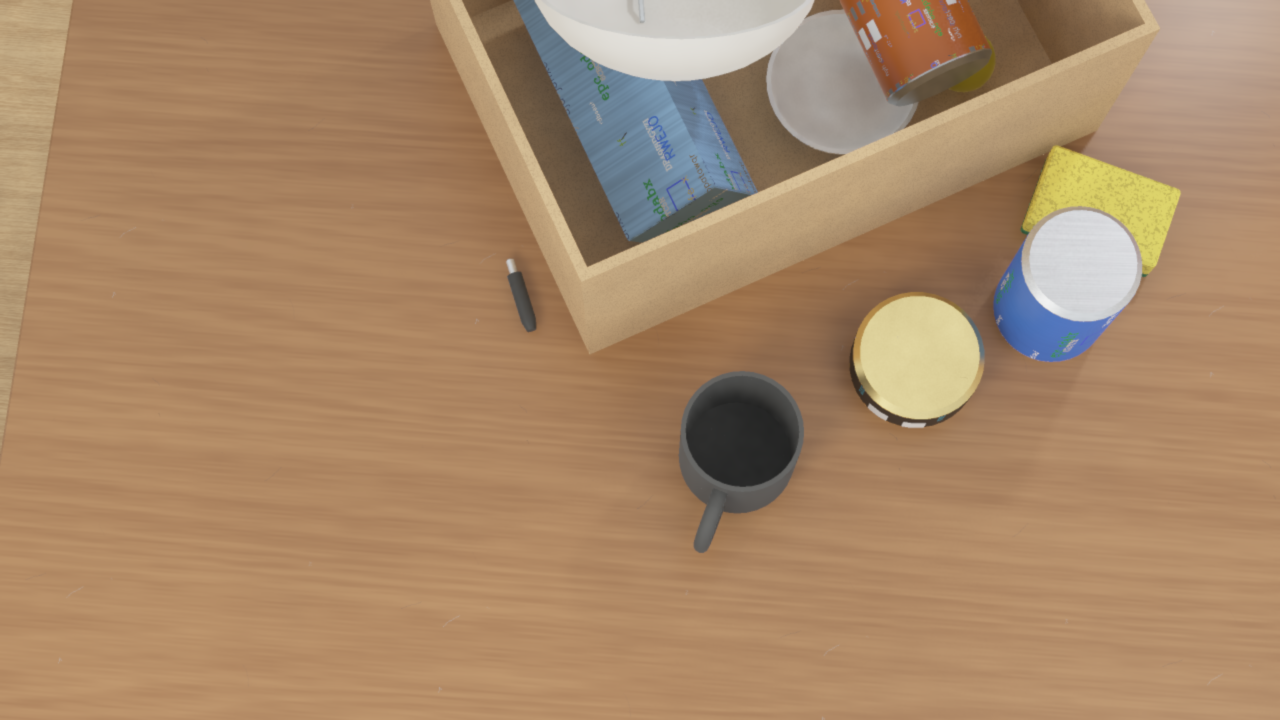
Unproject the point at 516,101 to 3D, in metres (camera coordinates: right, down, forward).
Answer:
(-0.085, -0.177, 1.341)

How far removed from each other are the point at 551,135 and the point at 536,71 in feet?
0.157

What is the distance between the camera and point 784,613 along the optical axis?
4.127ft

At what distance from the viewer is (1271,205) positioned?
1.324 meters

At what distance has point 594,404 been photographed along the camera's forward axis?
1292mm

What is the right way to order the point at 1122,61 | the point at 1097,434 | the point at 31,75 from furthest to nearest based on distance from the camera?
the point at 31,75, the point at 1097,434, the point at 1122,61

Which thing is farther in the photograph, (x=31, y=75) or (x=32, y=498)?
(x=31, y=75)

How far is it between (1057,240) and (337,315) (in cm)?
47.2

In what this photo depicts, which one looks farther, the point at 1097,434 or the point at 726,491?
the point at 1097,434

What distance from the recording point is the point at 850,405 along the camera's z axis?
129.1 centimetres

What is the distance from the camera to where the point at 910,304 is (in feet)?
4.172

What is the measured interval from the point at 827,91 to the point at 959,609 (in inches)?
14.22

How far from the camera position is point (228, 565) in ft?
4.156

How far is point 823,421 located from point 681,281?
0.143m

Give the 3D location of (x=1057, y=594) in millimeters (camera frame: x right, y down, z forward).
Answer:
(269, 151, 1260)

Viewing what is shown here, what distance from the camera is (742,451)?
1.280 m

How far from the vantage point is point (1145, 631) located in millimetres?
1254
